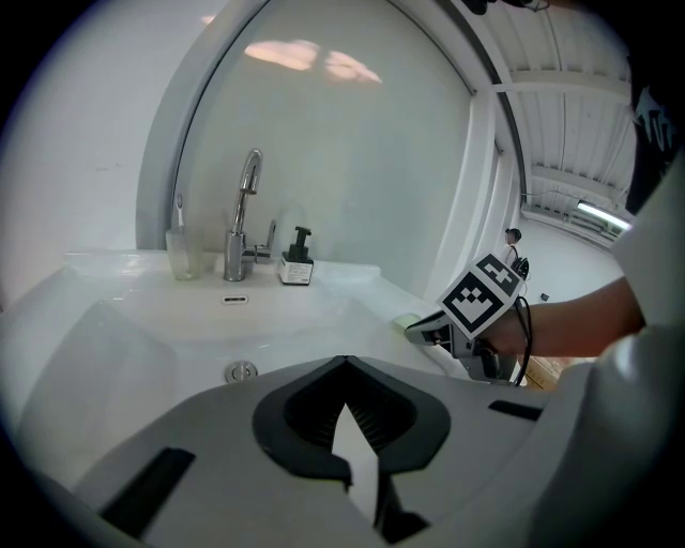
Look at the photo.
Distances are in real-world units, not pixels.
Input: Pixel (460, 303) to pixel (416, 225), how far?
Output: 899 mm
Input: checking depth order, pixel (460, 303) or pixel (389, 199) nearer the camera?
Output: pixel (460, 303)
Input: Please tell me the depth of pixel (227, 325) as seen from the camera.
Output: 309 mm
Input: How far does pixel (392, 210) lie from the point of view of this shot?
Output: 780 mm
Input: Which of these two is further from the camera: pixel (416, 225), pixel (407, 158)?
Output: pixel (416, 225)
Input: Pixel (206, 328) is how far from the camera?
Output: 280 mm
